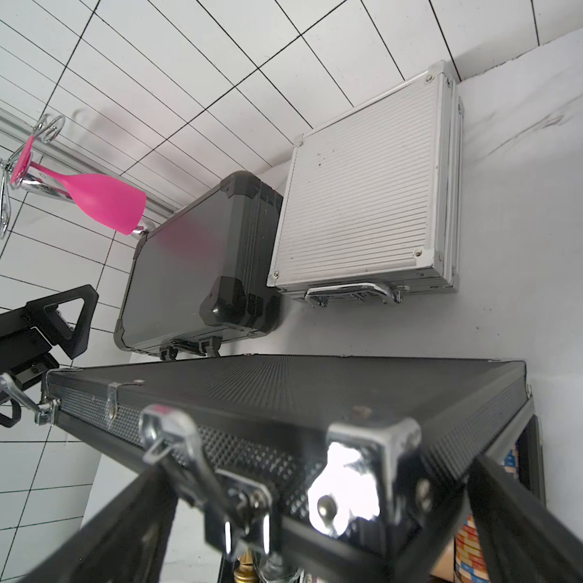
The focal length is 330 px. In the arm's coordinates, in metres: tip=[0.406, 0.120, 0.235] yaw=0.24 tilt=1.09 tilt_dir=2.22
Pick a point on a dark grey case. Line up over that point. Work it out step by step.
Dark grey case: pixel (190, 272)
Going straight down, the gripper lands at: (325, 477)
Offset right in the picture ≈ -0.332 m
Offset up in the picture ≈ 0.239 m
Picture right, in the arm's axes = (cos(yaw), sin(yaw)) = (cos(0.24), sin(0.24)) = (0.971, 0.238)
Picture up, in the arm's axes = (-sin(yaw), cos(yaw)) = (-0.238, 0.971)
Move = offset right × picture right + offset up × picture up = -0.332 × (0.971, 0.238) + 0.239 × (-0.238, 0.971) = (-0.379, 0.153) m
Goal = tip + move = (0.406, 0.120) + (-0.379, 0.153) = (0.027, 0.273) m
Length of the move = √((-0.379)² + 0.153²) = 0.409 m
Lined up before moving (within 0.02 m)? 0.409 ≥ 0.02, so no
